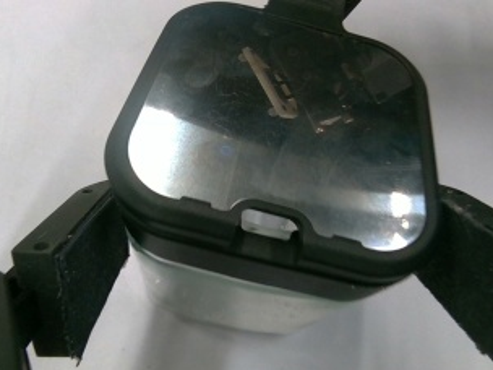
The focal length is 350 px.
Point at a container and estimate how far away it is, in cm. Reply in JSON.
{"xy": [270, 154], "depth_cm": 8.0}
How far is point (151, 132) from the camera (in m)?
0.069
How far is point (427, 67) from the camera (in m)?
0.234
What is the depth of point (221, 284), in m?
0.080
